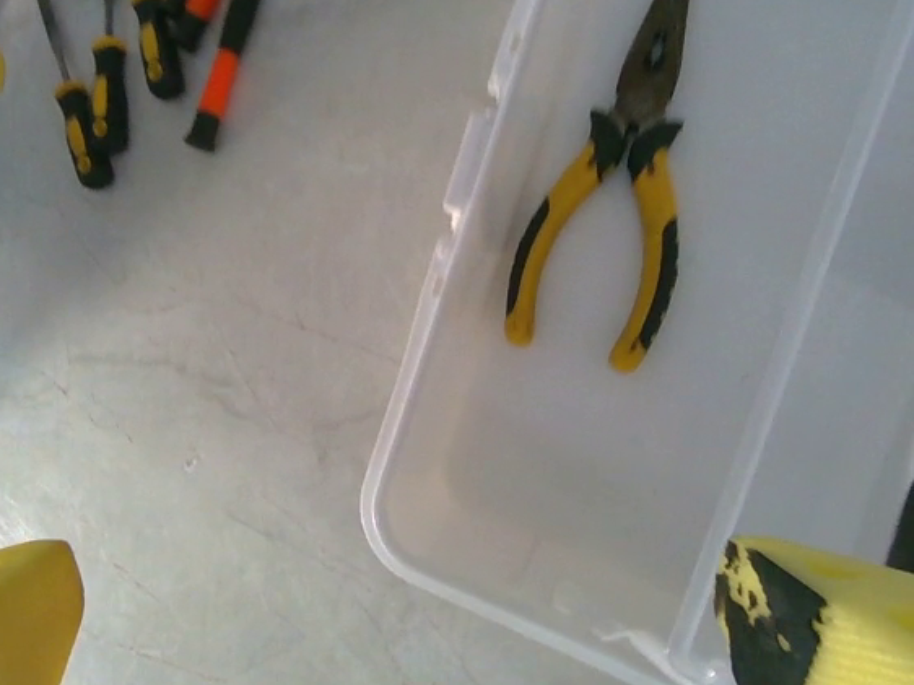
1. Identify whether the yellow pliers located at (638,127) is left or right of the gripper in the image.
Hmm, right.
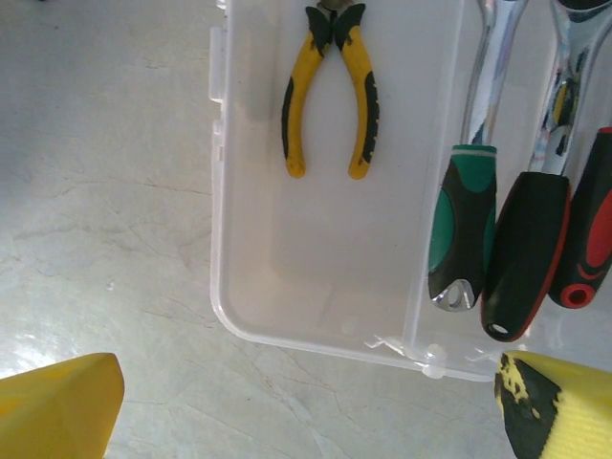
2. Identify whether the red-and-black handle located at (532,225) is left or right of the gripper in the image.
Hmm, right.
